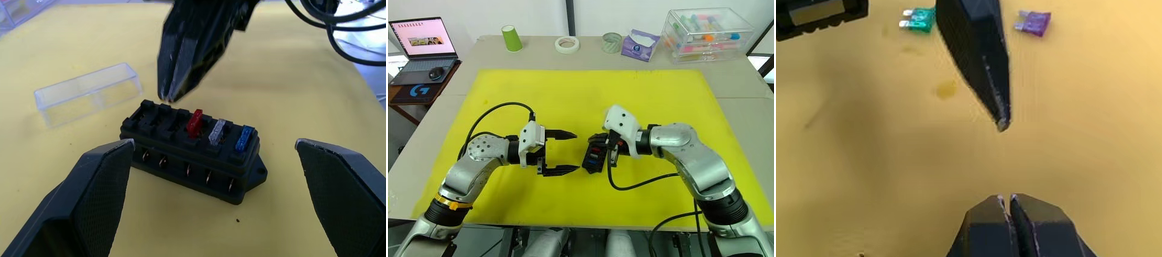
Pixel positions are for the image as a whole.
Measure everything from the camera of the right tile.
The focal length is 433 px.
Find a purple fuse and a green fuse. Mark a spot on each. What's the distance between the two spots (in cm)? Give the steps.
Purple fuse: at (1032, 21), depth ≈ 23.6 cm
Green fuse: at (917, 19), depth ≈ 23.1 cm
Gap across the image ≈ 6.3 cm
Depth gap = 23.6 - 23.1 = 0.5 cm
Straight-line distance = sqrt(gap across the image^2 + depth gap^2) = sqrt(6.3^2 + 0.5^2) = 6.3 cm
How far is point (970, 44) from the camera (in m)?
0.128
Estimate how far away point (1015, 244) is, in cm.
7.6
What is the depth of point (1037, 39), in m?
0.231
